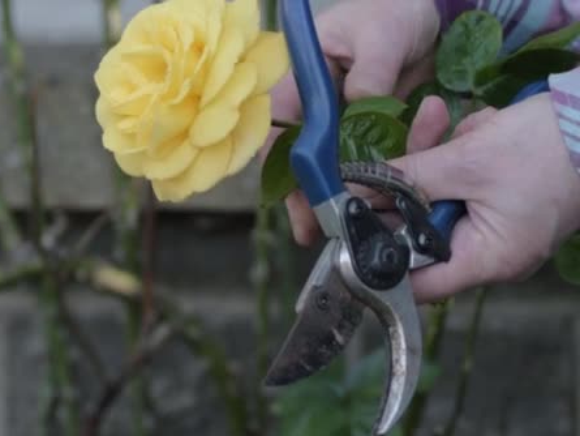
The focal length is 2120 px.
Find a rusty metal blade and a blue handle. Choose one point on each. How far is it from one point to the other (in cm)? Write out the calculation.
Rusty metal blade: at (317, 327), depth ≈ 93.0 cm
Blue handle: at (458, 208), depth ≈ 94.5 cm
Gap in the image plane ≈ 8.2 cm
Depth gap = 94.5 - 93.0 = 1.5 cm
Total distance = sqrt(gap in the image plane^2 + depth gap^2) = sqrt(8.2^2 + 1.5^2) = 8.3 cm
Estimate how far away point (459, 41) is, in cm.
99.1
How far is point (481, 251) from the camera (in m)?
0.929
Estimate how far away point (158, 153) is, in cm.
91.3
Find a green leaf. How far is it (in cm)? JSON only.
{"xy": [519, 73], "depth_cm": 97.7}
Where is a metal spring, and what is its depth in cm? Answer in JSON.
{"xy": [382, 180], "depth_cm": 91.3}
